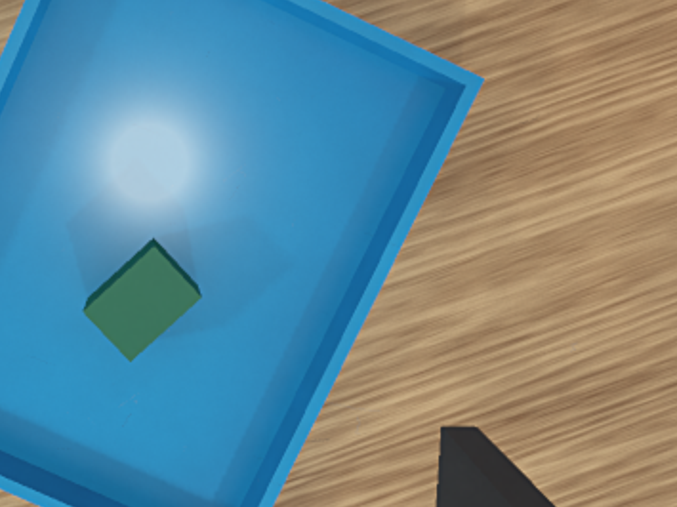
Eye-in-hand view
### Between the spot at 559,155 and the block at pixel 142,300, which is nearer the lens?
Closer: the block at pixel 142,300

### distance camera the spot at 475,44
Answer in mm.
Roughly 355 mm.

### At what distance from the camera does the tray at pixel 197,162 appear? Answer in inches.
About 13.3 in from the camera.

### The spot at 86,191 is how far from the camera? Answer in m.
The spot at 86,191 sits about 0.330 m away.

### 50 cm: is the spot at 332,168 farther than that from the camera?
no

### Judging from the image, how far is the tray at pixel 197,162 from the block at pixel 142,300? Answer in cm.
approx 5.7 cm

